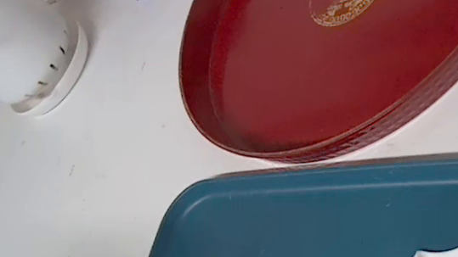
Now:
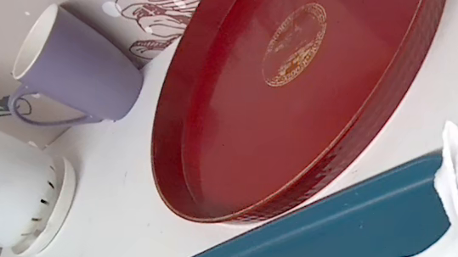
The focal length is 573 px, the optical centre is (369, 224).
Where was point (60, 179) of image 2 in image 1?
[73, 47]
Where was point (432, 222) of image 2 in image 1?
out of view
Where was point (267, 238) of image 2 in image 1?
[291, 185]
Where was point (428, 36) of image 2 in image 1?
out of view
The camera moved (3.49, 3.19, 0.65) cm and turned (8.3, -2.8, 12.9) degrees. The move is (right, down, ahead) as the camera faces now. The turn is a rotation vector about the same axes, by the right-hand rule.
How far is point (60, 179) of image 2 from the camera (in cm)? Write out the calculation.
Same point in image 1: (73, 47)
Lens distortion: small, but non-square pixels can throw off triangulation
Estimated depth: about 63.5 cm
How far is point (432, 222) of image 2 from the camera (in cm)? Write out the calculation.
Same point in image 1: out of view, so can't triangulate
Estimated depth: about 29.3 cm
